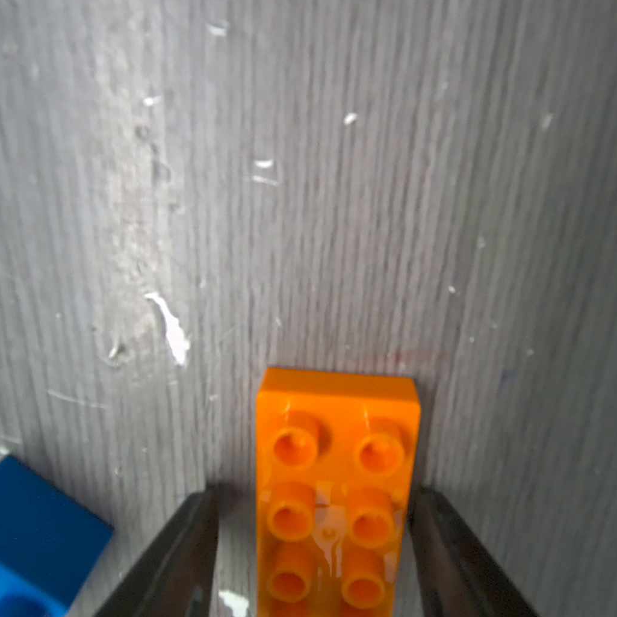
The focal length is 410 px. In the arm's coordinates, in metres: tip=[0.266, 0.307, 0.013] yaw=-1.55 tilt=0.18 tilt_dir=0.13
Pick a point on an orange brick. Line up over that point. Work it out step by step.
Orange brick: pixel (339, 429)
Spot straight below the gripper: (333, 510)
Error right in the image ≈ 0.002 m
Error up in the image ≈ 0.029 m
Image right, in the arm's axes = (cos(yaw), sin(yaw)) = (cos(-1.55), sin(-1.55)) = (0.021, -1.000)
Image up, in the arm's axes = (-sin(yaw), cos(yaw)) = (1.000, 0.021)
Move = error right × image right + error up × image up = 0.002 × (0.021, -1.000) + 0.029 × (1.000, 0.021) = (0.029, -0.001) m
New position = tip + move = (0.266, 0.307) + (0.029, -0.001) = (0.295, 0.306) m
Distance to move = √(0.029² + (-0.001)²) = 0.029 m
Lined up to begin with (within 0.02 m)? 0.029 ≥ 0.02, so no
